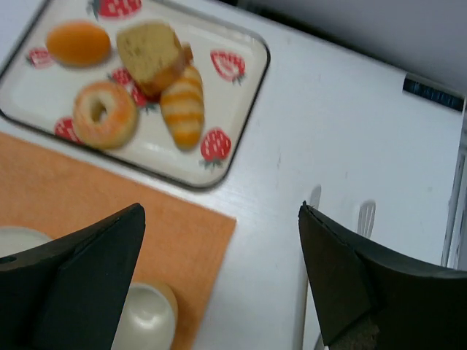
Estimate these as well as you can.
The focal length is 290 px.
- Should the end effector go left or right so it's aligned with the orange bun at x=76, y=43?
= left
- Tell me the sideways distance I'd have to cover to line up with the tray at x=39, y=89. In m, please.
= left: 0.277
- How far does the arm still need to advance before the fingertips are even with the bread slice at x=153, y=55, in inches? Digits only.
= 11.9
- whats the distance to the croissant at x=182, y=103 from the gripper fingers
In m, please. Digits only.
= 0.278
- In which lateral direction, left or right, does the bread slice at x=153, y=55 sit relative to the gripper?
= left
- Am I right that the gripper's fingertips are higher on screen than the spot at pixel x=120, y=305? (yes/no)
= yes
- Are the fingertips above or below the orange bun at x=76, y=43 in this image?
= below
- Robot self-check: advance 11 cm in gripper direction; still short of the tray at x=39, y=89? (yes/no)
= yes
